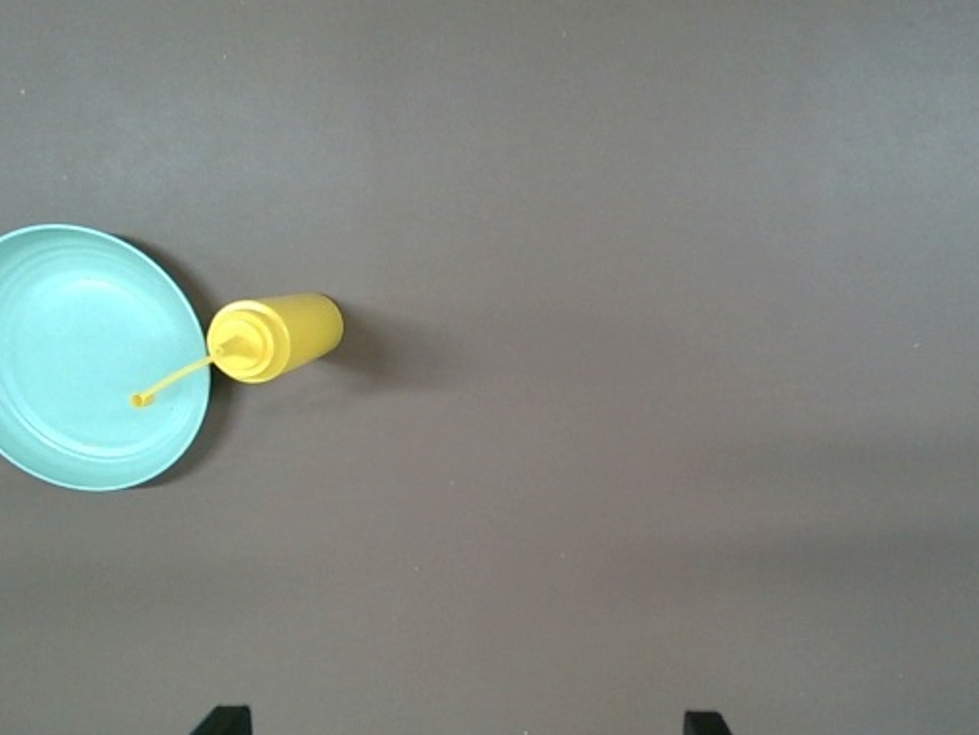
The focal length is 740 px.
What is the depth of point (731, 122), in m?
0.515
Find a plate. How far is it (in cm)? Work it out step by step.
Position in the image: (65, 321)
Opposite edges: (75, 226), (75, 487)
Size in the image = 487 - 226 = 261 px
Physical size ≈ 19.6 cm
Depth = focal length · physical size / size in the image = 740 · 19.6 / 261 = 55.6 cm
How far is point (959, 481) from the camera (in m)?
0.578
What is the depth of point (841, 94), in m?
0.509
